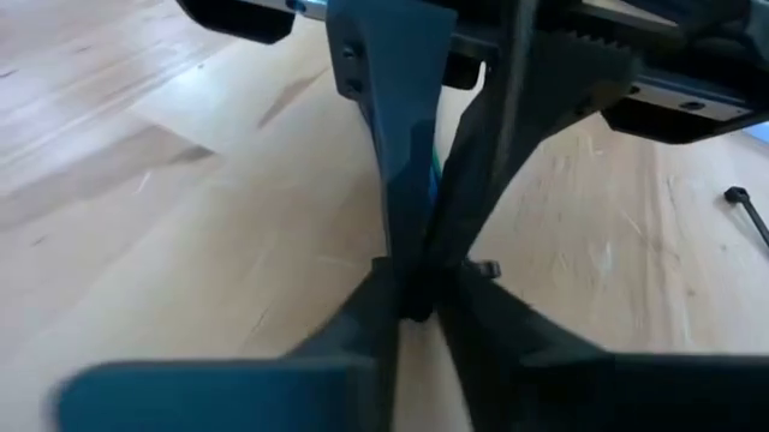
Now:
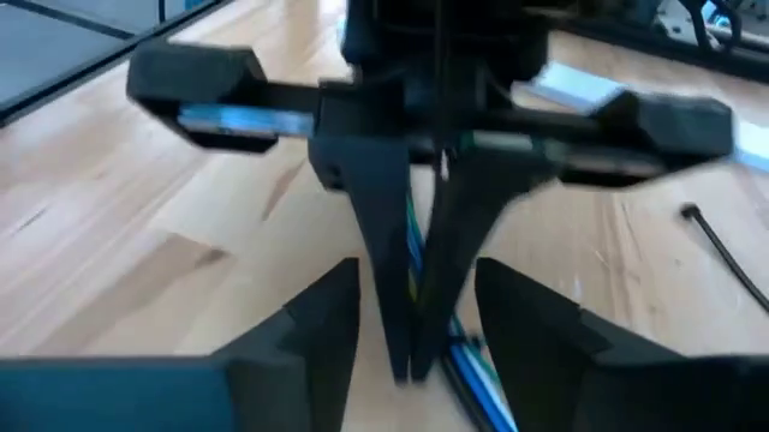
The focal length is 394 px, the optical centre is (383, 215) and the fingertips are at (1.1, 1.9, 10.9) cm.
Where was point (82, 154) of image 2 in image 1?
[64, 23]
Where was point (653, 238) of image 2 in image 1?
[697, 218]
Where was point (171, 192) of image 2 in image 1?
[161, 80]
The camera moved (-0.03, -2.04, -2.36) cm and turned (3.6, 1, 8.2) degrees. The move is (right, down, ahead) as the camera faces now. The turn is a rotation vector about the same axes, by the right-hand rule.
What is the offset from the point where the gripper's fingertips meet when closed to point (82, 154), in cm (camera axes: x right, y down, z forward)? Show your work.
Match in image 1: (64, 23)
Lens distortion: small
Without the rotation = (64, 23) rotated by (-3.6, -1, -8.2) degrees = (38, 97)
Parallax in y = 97 - 154 = -57 px
Pixels from centre = 97 - 215 = -118 px
Depth = (focal length * move down - pixels from centre * move ahead) / parallax = (394 * (-2.04) - (-118) * (-2.36)) / (-57) = (-803.76 - 278.48) / (-57) = -1082.24 / (-57) = 19.0 cm
Right of the camera: about -14.8 cm
Down from the camera: about -3.0 cm
Offset = (right, down, depth) - fingertips = (-14.8, -3.0, 19.0) - (1.1, 1.9, 10.9) = (-15.9, -4.9, 8.1) cm
If I closed now, would that point be between the fingertips? no
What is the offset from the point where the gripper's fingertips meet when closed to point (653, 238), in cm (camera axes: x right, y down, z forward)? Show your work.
Match in image 1: (697, 218)
Lens distortion: small
Without the rotation = (697, 218) rotated by (-3.6, -1, -8.2) degrees = (685, 199)
Parallax in y = 199 - 238 = -39 px
Pixels from centre = 199 - 215 = -16 px
Depth = (focal length * move down - pixels from centre * move ahead) / parallax = (394 * (-2.04) - (-16) * (-2.36)) / (-39) = (-803.76 - 37.76) / (-39) = -841.52 / (-39) = 21.6 cm
Right of the camera = (x - centre x) * depth / focal length = (653 - 383) * 21.6 / 394 = 14.8 cm
Down from the camera = (y - centre y) * depth / focal length = (238 - 215) * 21.6 / 394 = 1.3 cm
Offset = (right, down, depth) - fingertips = (14.8, 1.3, 21.6) - (1.1, 1.9, 10.9) = (13.7, -0.6, 10.7) cm
If I closed now, would that point be between the fingertips? no
